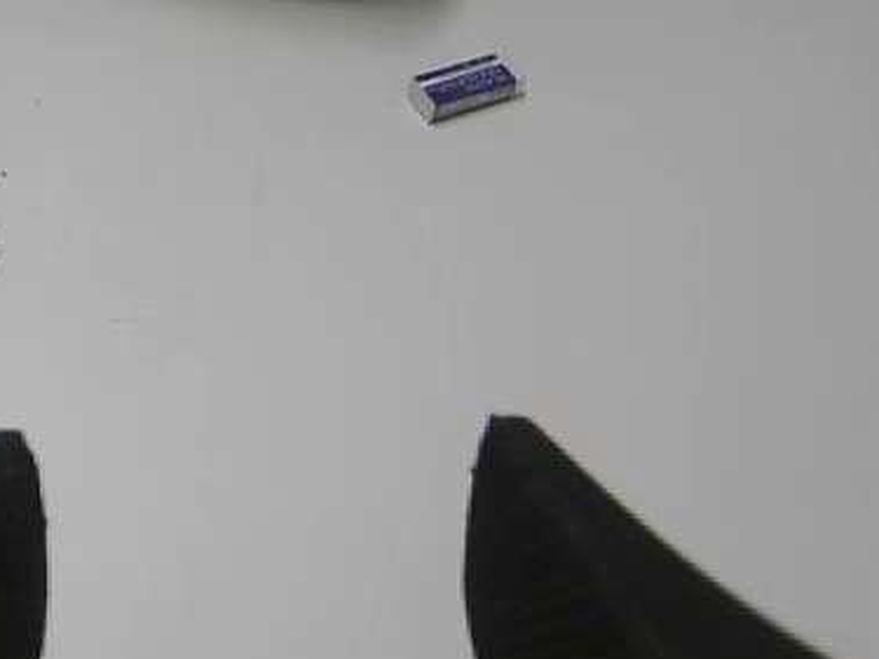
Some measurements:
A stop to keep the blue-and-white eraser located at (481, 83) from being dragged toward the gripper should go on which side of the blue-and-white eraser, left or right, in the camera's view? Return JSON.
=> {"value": "left"}
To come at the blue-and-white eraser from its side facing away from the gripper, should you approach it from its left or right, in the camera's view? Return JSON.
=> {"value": "right"}
